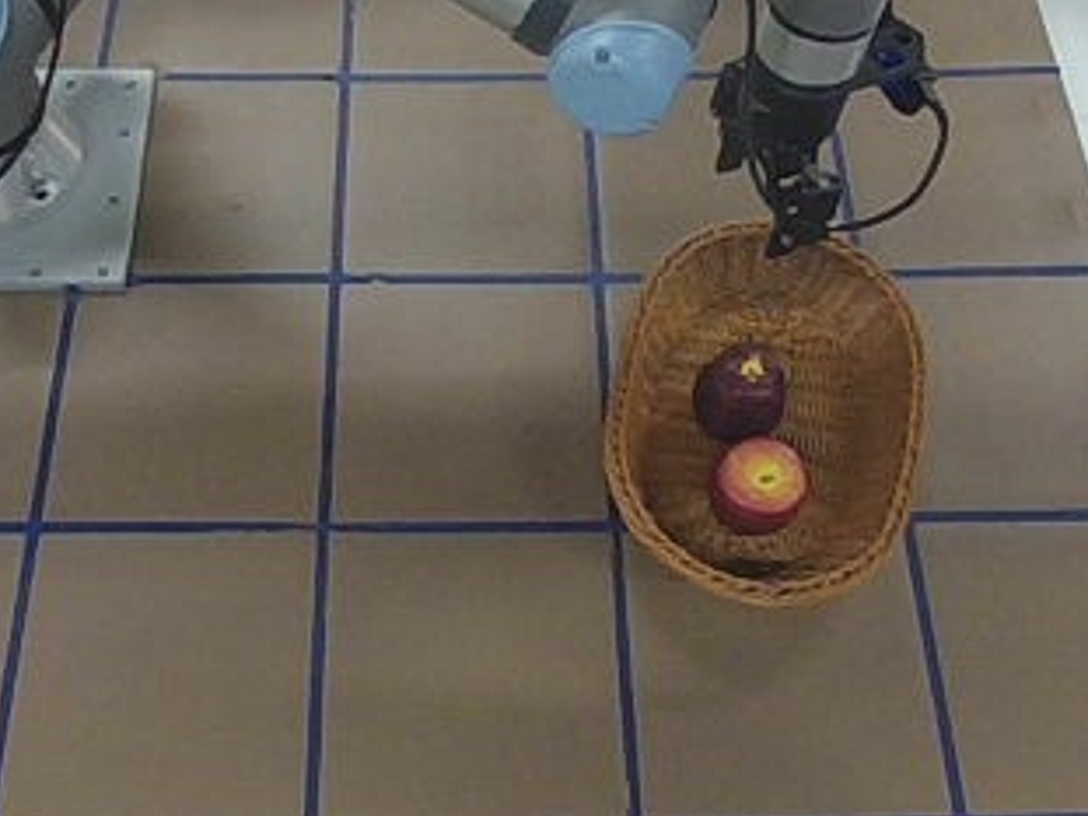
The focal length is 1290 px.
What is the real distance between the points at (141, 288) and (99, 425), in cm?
14.0
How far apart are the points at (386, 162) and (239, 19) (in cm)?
24.5
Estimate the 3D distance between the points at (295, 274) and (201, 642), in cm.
34.6
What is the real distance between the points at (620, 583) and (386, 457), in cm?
22.2
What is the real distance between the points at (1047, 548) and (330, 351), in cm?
62.1
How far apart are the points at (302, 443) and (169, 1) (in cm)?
53.4
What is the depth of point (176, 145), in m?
1.262
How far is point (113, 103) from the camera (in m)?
1.270
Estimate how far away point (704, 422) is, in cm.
104.5
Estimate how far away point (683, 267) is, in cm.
110.9
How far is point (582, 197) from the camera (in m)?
1.227
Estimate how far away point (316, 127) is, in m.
1.266
